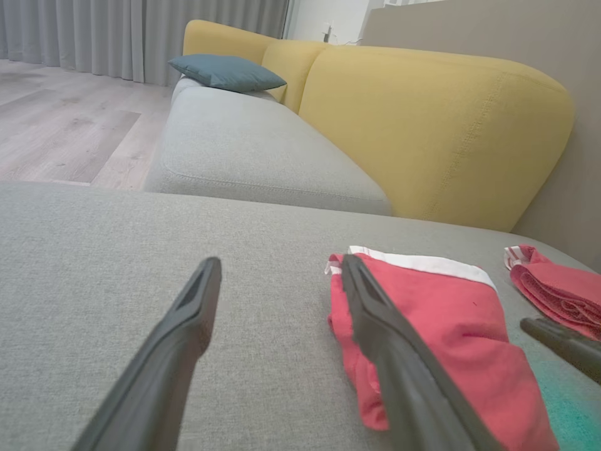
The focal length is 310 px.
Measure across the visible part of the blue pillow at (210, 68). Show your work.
Real size ~ 66.3 cm
Opposite edges: (169, 61), (286, 83)
Size in pixels = sqrt((286 - 169)**2 + (83 - 61)**2) = 119 px
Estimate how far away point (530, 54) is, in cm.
79.5
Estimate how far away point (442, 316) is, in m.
0.219
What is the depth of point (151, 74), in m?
3.246
